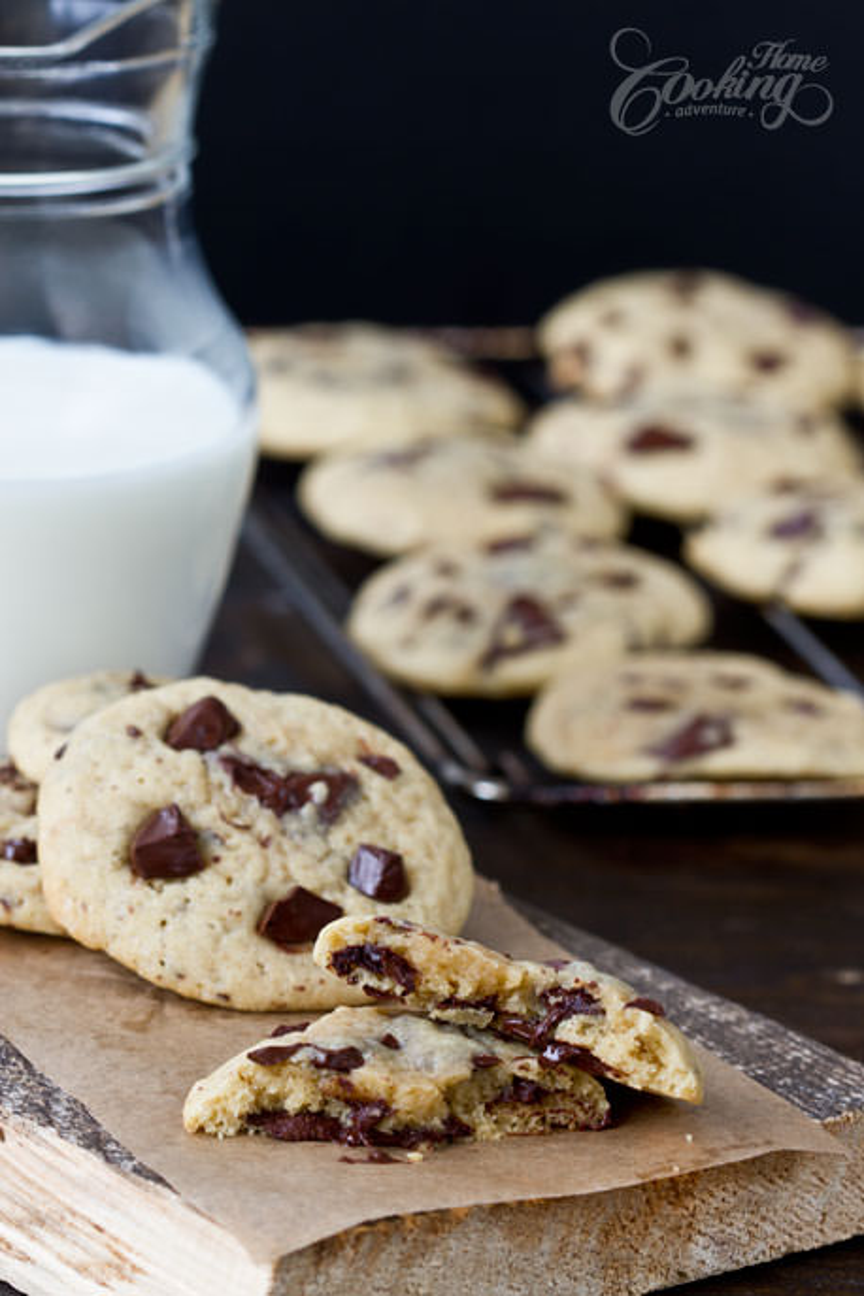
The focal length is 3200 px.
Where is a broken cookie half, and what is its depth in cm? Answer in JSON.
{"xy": [391, 1087], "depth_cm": 52.7}
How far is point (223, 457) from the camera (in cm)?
69.0
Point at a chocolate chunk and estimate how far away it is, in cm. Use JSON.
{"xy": [293, 787], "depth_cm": 59.7}
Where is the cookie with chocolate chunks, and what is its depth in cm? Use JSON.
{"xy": [240, 838], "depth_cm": 58.6}
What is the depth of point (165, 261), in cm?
69.9
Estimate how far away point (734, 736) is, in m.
0.742
